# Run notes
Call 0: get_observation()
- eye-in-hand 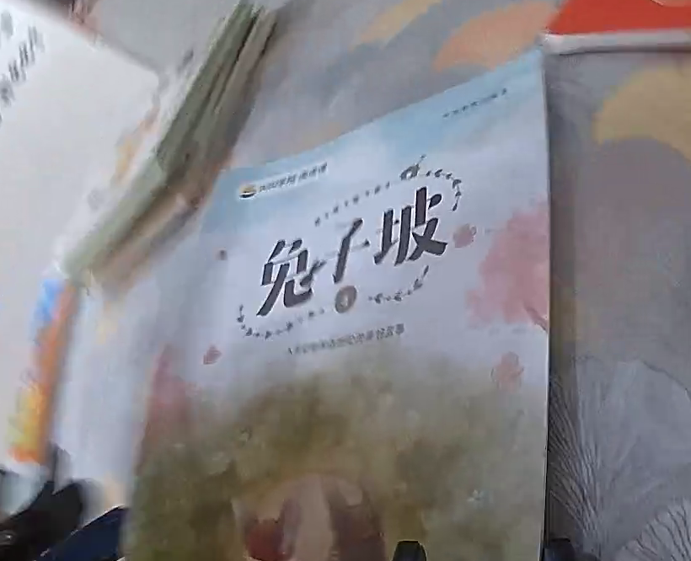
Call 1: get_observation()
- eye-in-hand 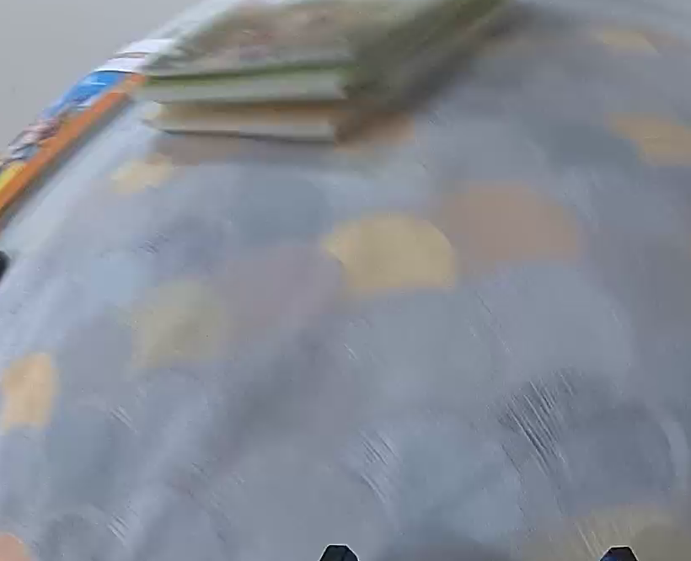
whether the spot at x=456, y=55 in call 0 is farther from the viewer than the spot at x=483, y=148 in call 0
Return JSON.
{"answer": true}

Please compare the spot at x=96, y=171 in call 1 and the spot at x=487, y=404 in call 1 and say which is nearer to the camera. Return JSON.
{"answer": "spot at x=487, y=404 in call 1"}

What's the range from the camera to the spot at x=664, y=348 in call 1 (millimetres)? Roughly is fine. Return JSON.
{"answer_mm": 120}

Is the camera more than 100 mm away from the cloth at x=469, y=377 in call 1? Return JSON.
{"answer": true}

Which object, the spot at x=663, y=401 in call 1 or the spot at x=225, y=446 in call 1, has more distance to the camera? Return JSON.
{"answer": "spot at x=225, y=446 in call 1"}

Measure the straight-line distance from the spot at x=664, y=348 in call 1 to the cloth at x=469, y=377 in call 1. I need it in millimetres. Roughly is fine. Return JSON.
{"answer_mm": 55}

